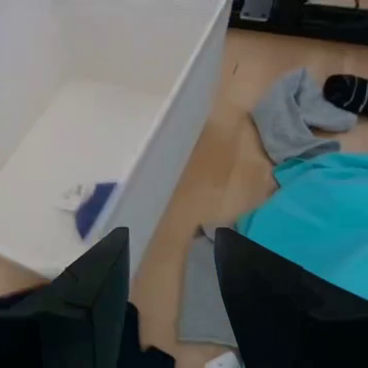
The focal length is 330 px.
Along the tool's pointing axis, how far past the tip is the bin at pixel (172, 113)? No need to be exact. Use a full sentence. Measured along the approach axis, the fingertips are short of the bin at pixel (172, 113) by 18 cm.
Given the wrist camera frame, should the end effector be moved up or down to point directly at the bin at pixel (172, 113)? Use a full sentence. In the wrist camera image, pointing straight at the bin at pixel (172, 113) requires the gripper to move up.
